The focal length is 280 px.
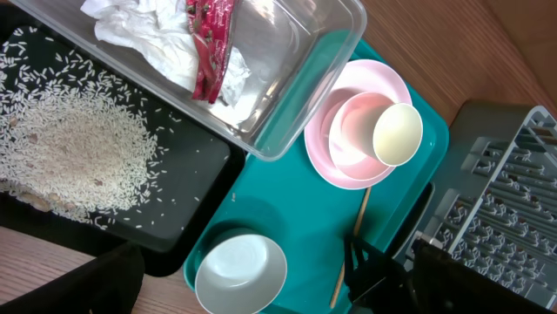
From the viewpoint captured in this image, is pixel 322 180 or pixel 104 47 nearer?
pixel 104 47

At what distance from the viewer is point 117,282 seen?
81 mm

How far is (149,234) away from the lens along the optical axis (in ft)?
1.17

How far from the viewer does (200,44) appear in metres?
0.28

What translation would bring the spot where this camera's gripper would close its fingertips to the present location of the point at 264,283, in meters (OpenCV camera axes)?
(-0.021, 0.144, 0.303)

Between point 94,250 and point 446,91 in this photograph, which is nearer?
point 94,250

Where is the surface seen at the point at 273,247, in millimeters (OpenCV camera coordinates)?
(-8, 120, 380)

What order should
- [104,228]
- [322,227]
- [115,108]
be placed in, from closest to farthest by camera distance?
[115,108]
[104,228]
[322,227]

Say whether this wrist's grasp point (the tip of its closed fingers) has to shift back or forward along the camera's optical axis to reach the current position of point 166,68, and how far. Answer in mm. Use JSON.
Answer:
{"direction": "forward", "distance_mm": 200}

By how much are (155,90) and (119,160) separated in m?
0.11

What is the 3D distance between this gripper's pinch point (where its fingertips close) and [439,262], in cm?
4.9

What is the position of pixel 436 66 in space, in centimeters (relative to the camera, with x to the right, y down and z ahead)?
(25.8, -15.0, 46.2)

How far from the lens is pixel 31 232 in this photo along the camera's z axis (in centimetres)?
30.5

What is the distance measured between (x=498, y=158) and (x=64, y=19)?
1.899ft

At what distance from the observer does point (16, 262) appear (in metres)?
0.31

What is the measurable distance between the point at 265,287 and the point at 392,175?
0.881 feet

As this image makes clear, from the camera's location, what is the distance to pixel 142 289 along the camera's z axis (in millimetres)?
366

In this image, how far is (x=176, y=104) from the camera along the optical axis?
278mm

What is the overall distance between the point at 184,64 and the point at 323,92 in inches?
5.87

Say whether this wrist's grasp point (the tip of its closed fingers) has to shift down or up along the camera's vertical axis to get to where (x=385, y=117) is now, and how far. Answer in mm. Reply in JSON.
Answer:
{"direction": "up", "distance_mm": 81}

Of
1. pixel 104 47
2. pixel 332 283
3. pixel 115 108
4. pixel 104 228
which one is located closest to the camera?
pixel 104 47

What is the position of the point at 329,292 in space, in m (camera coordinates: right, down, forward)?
(0.085, 0.229, 0.480)

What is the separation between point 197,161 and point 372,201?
29.1cm

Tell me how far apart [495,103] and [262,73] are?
1.306ft

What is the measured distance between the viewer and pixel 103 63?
0.984 feet

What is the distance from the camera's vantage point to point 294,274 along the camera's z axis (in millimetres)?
447

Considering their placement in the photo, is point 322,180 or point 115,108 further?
point 322,180
